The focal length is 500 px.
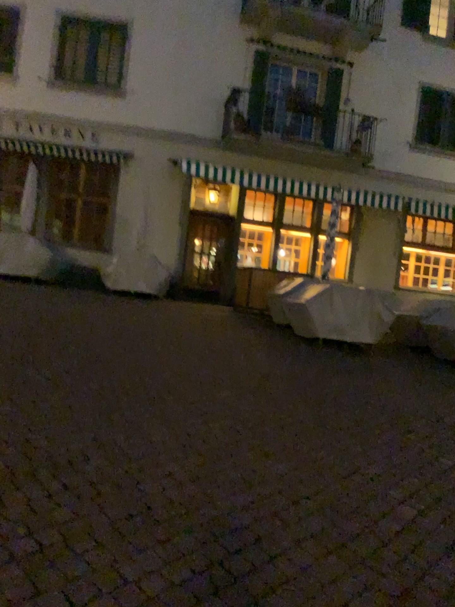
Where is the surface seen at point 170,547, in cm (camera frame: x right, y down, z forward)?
(-22, 100, 201)

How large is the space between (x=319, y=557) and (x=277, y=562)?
215mm

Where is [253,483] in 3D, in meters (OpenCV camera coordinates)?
(0.14, 0.99, 2.68)

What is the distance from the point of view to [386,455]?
3.32 metres

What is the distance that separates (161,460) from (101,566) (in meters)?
0.98

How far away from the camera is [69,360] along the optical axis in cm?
408

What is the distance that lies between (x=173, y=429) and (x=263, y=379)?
5.69 feet

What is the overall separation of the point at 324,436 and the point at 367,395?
139 centimetres

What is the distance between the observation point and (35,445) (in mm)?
2752

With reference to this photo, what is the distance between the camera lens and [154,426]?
3.23m

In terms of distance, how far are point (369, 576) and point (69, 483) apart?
1401mm

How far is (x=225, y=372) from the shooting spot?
15.6 ft

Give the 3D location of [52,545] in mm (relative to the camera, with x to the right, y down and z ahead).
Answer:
(-667, 950, 1929)

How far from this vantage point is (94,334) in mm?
4961

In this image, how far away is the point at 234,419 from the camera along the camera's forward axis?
3.62m

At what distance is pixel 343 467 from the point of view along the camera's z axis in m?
3.04

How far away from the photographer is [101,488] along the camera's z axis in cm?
241
